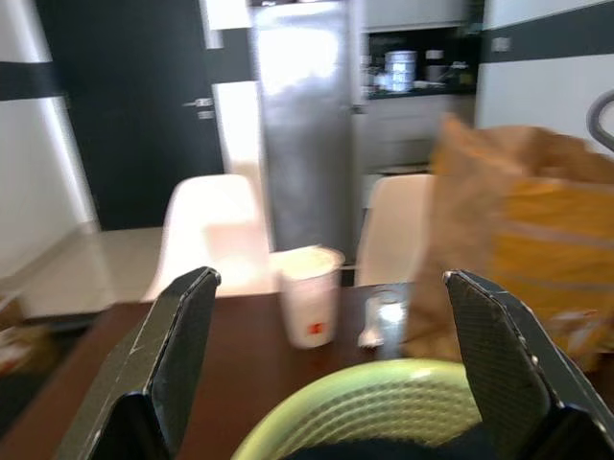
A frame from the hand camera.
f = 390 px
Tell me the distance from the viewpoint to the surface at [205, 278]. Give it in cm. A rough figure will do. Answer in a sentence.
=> The z-distance from the camera to the surface at [205, 278] is 10 centimeters.
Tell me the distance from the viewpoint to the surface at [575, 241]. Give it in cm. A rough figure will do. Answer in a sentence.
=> The z-distance from the camera to the surface at [575, 241] is 32 centimeters.
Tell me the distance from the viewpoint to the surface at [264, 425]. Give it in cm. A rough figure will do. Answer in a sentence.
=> The z-distance from the camera to the surface at [264, 425] is 32 centimeters.
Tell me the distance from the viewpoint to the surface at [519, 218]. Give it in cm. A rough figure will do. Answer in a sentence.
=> The z-distance from the camera to the surface at [519, 218] is 33 centimeters.
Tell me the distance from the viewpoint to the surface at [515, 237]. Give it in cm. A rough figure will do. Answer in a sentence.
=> The z-distance from the camera to the surface at [515, 237] is 34 centimeters.
